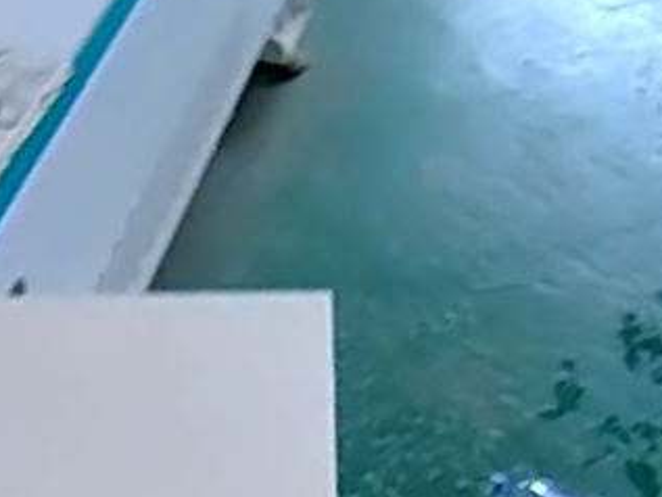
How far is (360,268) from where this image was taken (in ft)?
6.869

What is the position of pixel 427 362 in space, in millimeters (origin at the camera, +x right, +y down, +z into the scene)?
(149, 177, 2024)

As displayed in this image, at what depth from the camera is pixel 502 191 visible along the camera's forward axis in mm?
2320

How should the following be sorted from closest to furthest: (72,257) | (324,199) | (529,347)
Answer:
(72,257)
(529,347)
(324,199)

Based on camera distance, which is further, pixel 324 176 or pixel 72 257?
pixel 324 176

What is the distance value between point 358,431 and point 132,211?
0.476m

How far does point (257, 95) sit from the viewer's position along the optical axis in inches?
97.83

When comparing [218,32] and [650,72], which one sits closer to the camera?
[218,32]

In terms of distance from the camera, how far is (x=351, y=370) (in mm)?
2008

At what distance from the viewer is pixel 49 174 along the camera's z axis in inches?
57.64

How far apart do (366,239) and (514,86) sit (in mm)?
622

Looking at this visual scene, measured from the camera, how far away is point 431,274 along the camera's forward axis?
213.1 cm

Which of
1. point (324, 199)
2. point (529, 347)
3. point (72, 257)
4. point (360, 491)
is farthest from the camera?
point (324, 199)

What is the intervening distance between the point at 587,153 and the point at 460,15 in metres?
0.498

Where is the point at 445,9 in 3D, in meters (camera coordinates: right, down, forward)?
(0.239, -0.493, 2.744)

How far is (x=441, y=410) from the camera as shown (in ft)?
6.423

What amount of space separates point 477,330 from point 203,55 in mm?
604

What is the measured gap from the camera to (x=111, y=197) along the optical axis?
160.2 centimetres

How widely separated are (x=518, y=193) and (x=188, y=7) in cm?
77.5

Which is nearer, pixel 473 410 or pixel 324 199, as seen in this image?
pixel 473 410

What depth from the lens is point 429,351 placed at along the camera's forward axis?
6.674ft

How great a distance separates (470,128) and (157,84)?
90.4 cm

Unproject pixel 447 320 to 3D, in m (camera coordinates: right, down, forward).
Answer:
(0.186, 0.114, 2.077)
